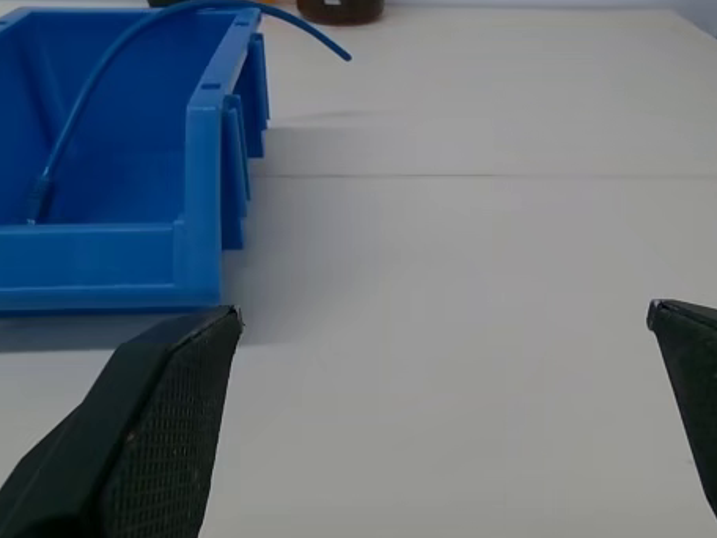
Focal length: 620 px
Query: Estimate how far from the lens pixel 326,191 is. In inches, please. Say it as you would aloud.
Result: thirteen inches
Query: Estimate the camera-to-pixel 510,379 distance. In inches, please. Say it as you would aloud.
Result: nine inches
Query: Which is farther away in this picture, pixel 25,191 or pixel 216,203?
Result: pixel 25,191
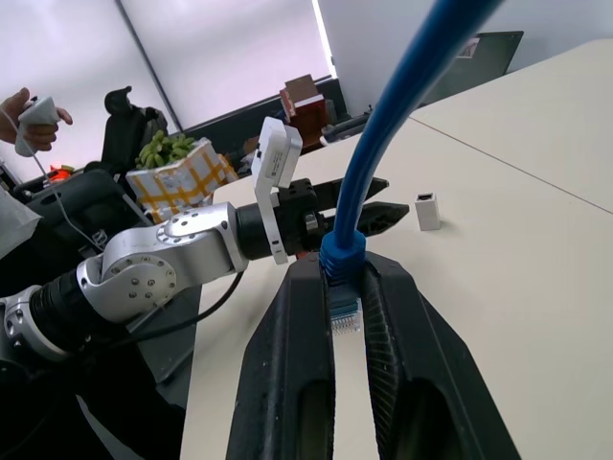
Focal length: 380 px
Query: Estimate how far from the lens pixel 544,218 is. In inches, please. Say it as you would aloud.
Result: thirteen inches
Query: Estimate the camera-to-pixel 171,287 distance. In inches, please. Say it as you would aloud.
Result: twelve inches
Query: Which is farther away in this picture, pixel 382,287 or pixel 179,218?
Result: pixel 179,218
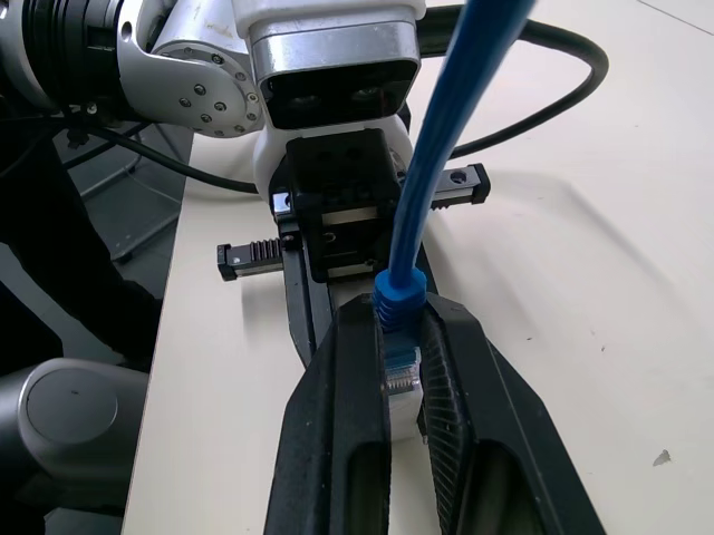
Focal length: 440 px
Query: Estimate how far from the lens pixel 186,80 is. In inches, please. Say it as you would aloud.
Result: eight inches
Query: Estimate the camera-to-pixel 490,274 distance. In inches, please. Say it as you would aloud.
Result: seven inches
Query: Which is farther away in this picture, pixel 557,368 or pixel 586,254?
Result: pixel 586,254
